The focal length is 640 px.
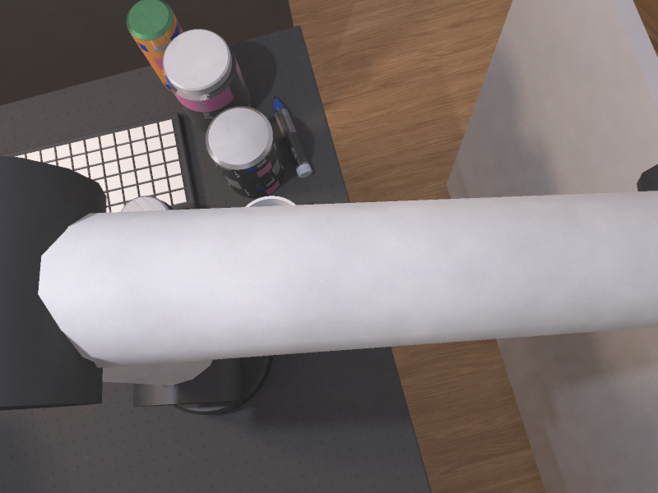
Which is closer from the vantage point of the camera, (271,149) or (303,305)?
(303,305)

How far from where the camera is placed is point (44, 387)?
29.7cm

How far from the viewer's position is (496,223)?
0.347m

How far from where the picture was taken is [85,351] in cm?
31.8

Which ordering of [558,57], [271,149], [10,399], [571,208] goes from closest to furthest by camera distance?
[10,399]
[571,208]
[271,149]
[558,57]

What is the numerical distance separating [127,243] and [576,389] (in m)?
0.999

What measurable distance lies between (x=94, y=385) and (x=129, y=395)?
0.442 metres

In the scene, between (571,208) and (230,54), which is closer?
(571,208)

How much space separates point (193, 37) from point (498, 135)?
65.8 cm

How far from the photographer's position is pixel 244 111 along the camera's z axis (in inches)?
27.52

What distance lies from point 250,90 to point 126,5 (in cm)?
48.3

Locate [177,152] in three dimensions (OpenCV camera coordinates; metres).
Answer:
(-0.188, -0.117, 0.794)

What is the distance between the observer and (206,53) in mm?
707

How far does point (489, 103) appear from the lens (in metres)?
1.177

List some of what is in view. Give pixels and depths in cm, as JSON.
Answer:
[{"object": "can", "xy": [246, 151], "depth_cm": 68.8}, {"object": "jar", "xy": [204, 76], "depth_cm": 70.1}, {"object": "marker", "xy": [291, 140], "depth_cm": 78.7}]

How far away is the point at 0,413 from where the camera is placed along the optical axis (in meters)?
0.749

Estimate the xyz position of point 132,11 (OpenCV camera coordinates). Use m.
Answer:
(-0.218, -0.260, 0.709)

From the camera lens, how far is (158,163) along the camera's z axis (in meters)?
0.793
